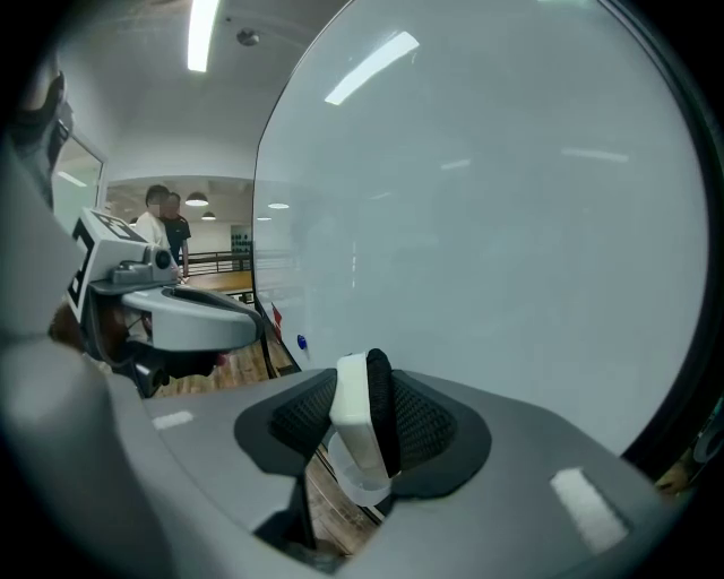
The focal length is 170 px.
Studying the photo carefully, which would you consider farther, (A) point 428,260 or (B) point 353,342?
(B) point 353,342

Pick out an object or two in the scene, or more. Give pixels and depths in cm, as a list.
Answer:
- eraser [364,422]: 8.5 cm

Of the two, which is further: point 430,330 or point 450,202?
point 430,330

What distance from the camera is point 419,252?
11.5 cm

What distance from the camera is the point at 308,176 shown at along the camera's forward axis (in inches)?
9.19

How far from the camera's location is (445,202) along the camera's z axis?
9.5 centimetres

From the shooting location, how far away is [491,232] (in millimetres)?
78

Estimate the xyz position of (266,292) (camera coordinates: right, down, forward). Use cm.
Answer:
(-37.1, 2.1, 60.0)

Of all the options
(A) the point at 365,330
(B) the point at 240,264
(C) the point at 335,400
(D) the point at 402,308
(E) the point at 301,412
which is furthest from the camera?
(B) the point at 240,264

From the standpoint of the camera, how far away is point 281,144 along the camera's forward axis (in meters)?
0.35

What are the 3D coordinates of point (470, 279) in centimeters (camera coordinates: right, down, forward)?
(6.2, -0.4, 9.1)

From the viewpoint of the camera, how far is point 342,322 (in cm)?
20.2

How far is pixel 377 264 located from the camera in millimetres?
147

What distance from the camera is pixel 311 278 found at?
0.25 metres

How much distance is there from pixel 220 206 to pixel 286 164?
515.4cm

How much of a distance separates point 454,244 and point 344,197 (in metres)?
0.13

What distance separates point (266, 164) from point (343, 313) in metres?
0.65

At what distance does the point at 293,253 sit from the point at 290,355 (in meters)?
0.29
